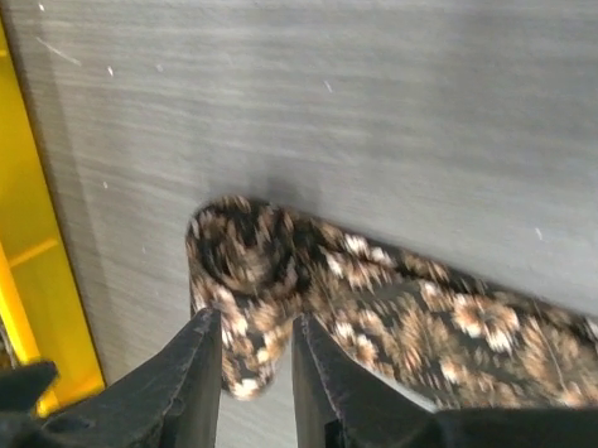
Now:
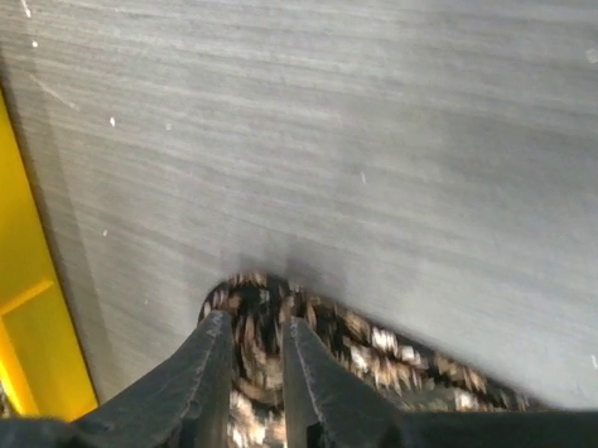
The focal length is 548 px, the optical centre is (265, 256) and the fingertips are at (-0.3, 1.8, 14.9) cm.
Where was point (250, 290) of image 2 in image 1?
[235, 211]
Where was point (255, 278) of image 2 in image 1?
[239, 201]
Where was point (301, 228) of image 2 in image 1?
[280, 148]
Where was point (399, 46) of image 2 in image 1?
out of view
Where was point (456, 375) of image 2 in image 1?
[421, 269]
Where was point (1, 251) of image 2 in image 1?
[10, 210]
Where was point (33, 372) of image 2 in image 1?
[38, 327]
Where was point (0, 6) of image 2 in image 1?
out of view
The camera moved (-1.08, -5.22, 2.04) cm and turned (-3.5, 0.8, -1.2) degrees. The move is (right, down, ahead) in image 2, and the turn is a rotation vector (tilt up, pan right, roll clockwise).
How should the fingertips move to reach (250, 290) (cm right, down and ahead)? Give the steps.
In image 1: (235, 211)
Lens distortion: small
Without the rotation = (235, 211) rotated by (3.5, -0.8, 1.2) degrees = (228, 176)
Shift in y = 176 - 290 = -114 px
Pixels from centre = 176 - 256 = -80 px
Depth = (focal length × move down - pixels from centre × move ahead) / shift = (548 × (-5.22) - (-80) × 2.04) / (-114) = (-2860.56 - (-163.2)) / (-114) = -2697.36 / (-114) = 23.7 cm
Right of the camera = (x - centre x) × depth / focal length = (250 - 265) × 23.7 / 548 = -0.6 cm
Down from the camera = (y - centre y) × depth / focal length = (290 - 256) × 23.7 / 548 = 1.5 cm
From the fingertips = (right, down, depth) - fingertips = (-0.6, 1.5, 23.7) - (-0.3, 1.8, 14.9) = (-0.3, -0.3, 8.8) cm
Would closing now pinch that exact spot? no
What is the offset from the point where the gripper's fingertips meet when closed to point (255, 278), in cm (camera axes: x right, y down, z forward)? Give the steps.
In image 1: (239, 201)
Lens distortion: small
Without the rotation = (239, 201) rotated by (3.5, -0.8, 1.2) degrees = (233, 166)
Shift in y = 166 - 278 = -112 px
Pixels from centre = 166 - 256 = -90 px
Depth = (focal length × move down - pixels from centre × move ahead) / shift = (548 × (-5.22) - (-90) × 2.04) / (-112) = (-2860.56 - (-183.6)) / (-112) = -2676.96 / (-112) = 23.9 cm
Right of the camera = (x - centre x) × depth / focal length = (255 - 265) × 23.9 / 548 = -0.4 cm
Down from the camera = (y - centre y) × depth / focal length = (278 - 256) × 23.9 / 548 = 1.0 cm
From the fingertips = (right, down, depth) - fingertips = (-0.4, 1.0, 23.9) - (-0.3, 1.8, 14.9) = (-0.1, -0.8, 9.0) cm
Would closing now pinch that exact spot? no
